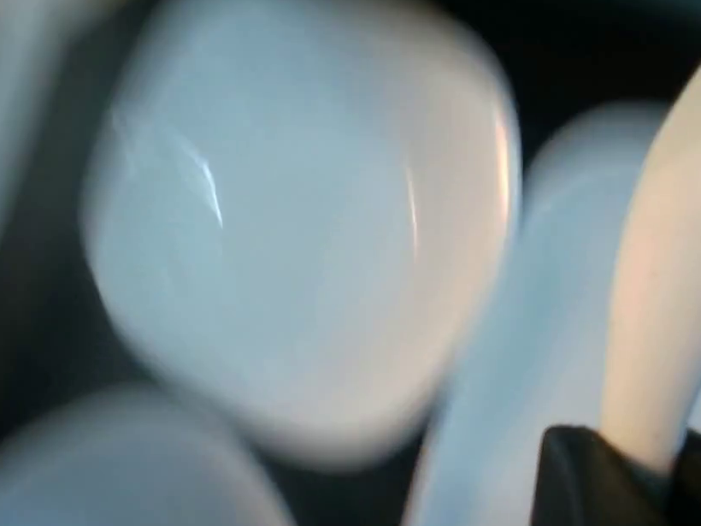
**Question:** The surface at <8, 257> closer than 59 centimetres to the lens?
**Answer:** yes

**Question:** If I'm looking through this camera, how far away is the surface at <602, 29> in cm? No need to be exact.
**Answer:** 25

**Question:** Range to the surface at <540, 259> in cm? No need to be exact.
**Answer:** 25

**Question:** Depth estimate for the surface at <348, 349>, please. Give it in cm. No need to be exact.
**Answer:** 25

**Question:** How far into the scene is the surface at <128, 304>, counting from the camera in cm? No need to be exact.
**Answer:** 26

